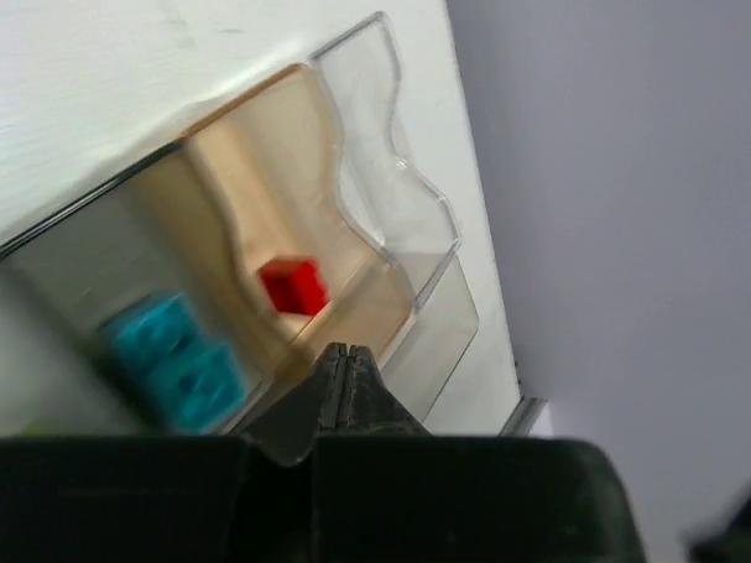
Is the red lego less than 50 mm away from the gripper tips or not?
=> no
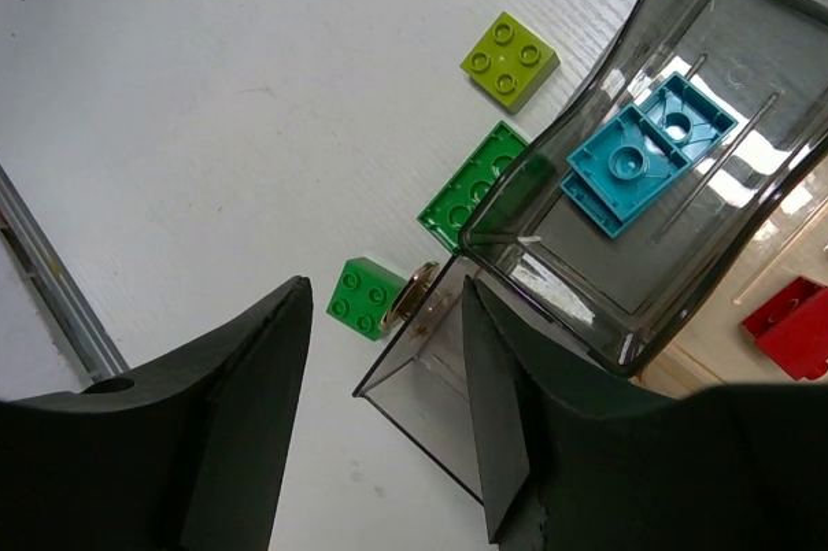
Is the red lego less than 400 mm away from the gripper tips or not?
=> yes
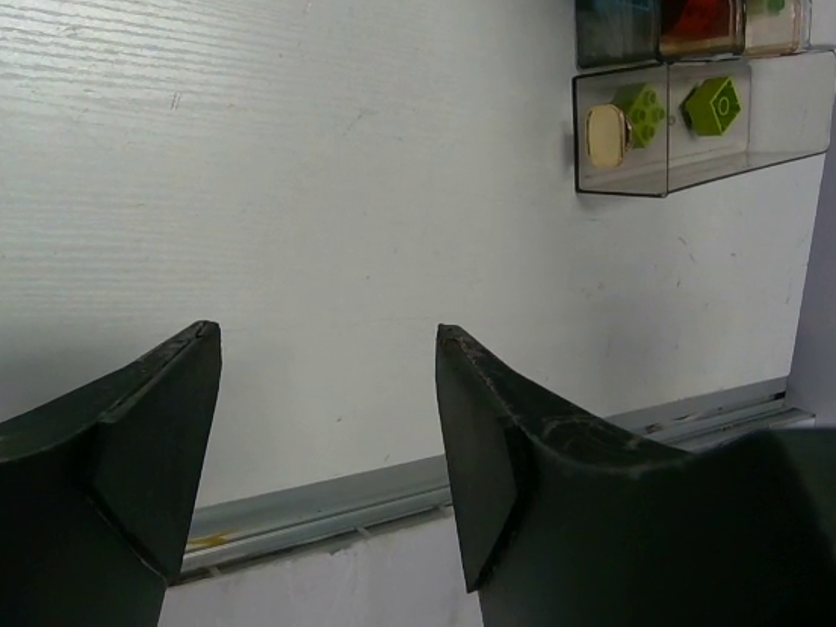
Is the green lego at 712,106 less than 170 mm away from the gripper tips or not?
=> no
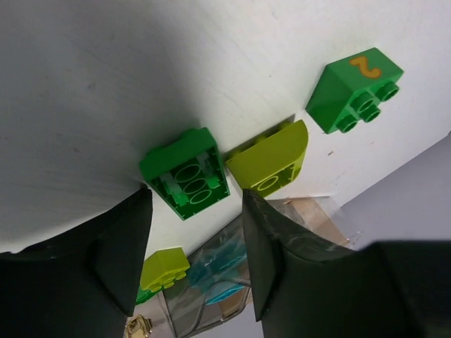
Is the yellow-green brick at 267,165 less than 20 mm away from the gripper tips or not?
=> no
